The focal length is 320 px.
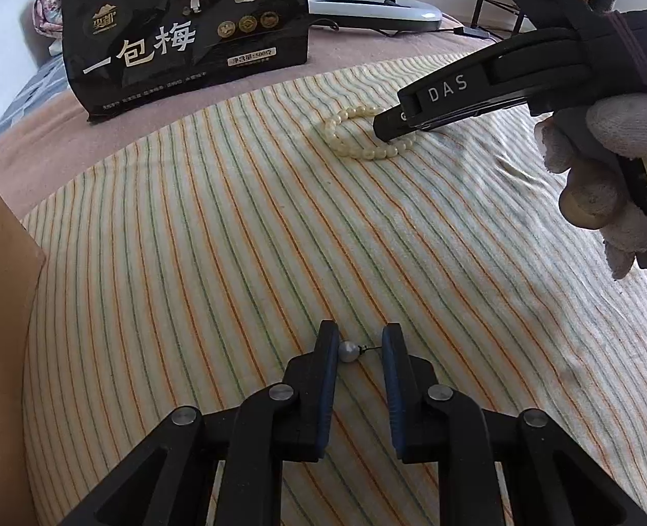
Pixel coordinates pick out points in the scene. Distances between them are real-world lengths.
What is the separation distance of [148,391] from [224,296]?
0.055 meters

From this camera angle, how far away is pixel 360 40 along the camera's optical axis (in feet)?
1.016

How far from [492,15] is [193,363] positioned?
8.045 feet

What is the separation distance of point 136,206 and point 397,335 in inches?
6.32

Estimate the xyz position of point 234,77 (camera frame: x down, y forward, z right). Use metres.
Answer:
(-0.172, 0.253, -0.088)

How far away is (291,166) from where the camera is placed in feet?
0.587

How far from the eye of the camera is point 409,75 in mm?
246

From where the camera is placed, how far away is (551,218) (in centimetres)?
16.1

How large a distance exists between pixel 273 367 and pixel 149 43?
0.284 meters

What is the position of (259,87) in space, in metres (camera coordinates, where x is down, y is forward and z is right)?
(-0.151, 0.241, -0.059)

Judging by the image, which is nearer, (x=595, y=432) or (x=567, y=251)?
(x=595, y=432)

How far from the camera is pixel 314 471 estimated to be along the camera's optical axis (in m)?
0.098

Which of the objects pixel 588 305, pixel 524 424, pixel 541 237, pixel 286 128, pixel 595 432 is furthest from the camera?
pixel 286 128

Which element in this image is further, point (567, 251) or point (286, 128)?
point (286, 128)

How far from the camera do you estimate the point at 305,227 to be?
155 millimetres

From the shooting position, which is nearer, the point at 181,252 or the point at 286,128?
the point at 181,252

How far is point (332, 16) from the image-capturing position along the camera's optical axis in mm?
305

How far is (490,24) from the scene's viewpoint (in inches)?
58.25

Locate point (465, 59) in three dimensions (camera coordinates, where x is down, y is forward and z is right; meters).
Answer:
(-0.074, 0.089, 0.050)

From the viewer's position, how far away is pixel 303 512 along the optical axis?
8.9 centimetres

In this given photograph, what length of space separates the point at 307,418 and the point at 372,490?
2.04 inches

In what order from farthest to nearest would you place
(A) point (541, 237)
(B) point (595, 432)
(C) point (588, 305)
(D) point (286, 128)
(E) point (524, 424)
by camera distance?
(D) point (286, 128)
(A) point (541, 237)
(C) point (588, 305)
(B) point (595, 432)
(E) point (524, 424)
